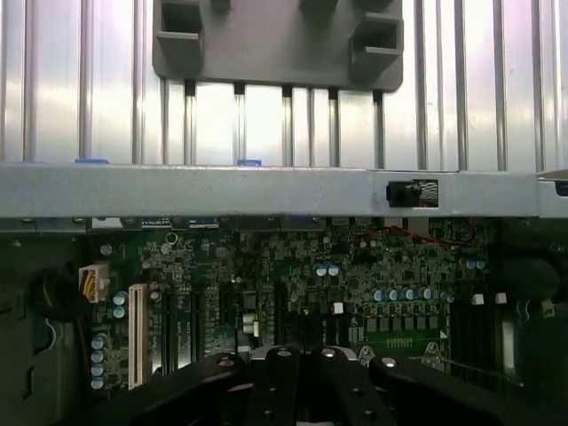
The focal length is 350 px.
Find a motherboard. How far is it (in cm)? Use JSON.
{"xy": [367, 286], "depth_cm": 27.4}
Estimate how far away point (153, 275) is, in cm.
25.2
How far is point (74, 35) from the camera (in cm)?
26.8
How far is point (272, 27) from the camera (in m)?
0.29
